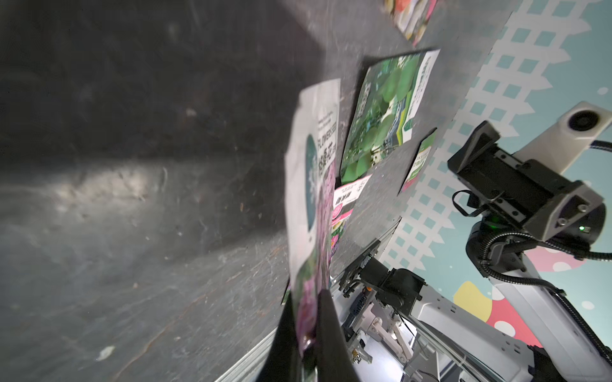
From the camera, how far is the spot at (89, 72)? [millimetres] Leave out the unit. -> 65
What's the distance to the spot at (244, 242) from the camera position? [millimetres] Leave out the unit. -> 159
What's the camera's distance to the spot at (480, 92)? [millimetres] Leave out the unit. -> 631
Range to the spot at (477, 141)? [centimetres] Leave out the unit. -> 26.9
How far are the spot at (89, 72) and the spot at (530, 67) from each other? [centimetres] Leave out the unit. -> 86.2
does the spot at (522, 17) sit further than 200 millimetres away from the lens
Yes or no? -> yes
